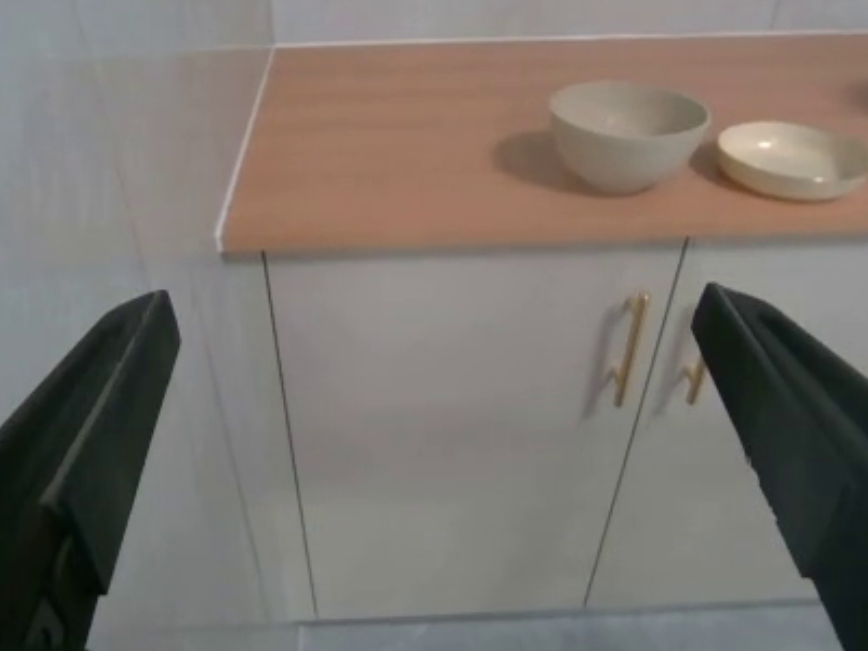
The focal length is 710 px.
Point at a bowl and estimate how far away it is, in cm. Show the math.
Pixel: (628, 150)
Endpoints: (555, 137), (702, 137)
Size in the image = 702 - 555 = 147 px
Physical size ≈ 12.2 cm
Depth = focal length × physical size / size in the image = 710 × 12.2 / 147 = 58.9 cm
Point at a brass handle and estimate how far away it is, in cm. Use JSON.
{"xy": [637, 301], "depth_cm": 66.6}
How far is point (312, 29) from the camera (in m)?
1.02
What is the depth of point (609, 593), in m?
1.00
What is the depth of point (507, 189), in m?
0.64
